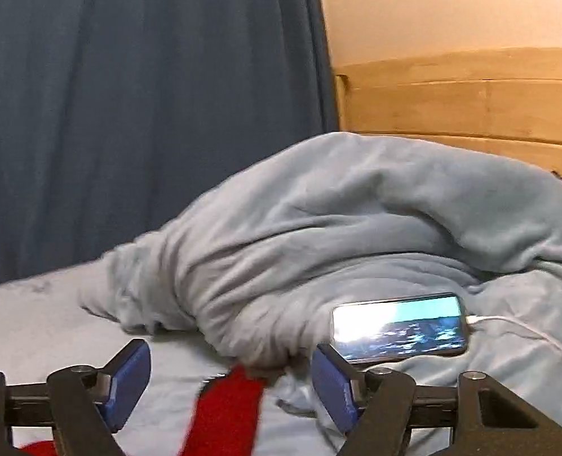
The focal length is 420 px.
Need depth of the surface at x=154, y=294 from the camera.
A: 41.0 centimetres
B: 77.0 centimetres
B

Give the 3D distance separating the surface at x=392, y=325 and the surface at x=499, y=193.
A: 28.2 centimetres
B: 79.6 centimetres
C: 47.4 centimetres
A

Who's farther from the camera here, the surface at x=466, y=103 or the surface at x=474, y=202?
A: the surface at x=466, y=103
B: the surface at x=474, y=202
A

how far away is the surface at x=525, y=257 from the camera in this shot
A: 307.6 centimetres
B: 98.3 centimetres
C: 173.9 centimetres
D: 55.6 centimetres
D

